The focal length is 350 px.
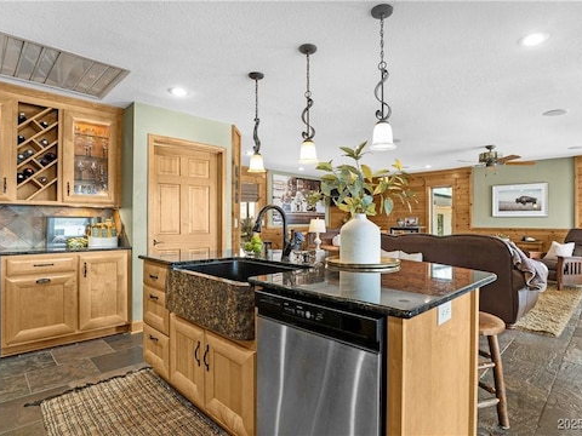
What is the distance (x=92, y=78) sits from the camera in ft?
10.0

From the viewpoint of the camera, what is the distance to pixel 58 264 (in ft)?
10.6

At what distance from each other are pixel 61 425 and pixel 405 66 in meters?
3.27

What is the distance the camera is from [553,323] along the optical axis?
354 cm

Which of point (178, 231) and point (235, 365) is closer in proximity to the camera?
point (235, 365)

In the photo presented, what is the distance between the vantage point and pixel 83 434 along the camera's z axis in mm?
1957

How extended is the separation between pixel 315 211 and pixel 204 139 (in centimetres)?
586

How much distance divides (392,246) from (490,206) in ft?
15.0

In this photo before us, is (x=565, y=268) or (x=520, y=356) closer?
(x=520, y=356)

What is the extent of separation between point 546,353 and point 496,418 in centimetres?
135

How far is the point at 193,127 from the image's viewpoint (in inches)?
160

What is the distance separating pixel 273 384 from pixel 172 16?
209 cm

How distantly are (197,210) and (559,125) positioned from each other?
4.68 metres

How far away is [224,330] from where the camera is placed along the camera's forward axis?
5.42ft

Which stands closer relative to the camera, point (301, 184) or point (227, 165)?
point (227, 165)

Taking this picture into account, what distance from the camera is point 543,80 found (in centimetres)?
287

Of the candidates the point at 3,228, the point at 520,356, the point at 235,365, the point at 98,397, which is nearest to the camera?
the point at 235,365

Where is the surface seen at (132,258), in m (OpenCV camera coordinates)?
(-1.59, 0.41, 3.64)

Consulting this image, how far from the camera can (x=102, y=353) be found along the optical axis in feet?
10.2

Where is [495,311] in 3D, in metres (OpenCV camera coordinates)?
(2.13, 0.98, 3.46)

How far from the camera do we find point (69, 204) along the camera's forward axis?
3.56 meters

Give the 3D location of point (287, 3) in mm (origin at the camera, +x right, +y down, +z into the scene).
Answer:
(-11, -1200, 1941)

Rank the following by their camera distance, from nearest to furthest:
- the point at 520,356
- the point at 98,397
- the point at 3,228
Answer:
the point at 98,397
the point at 520,356
the point at 3,228
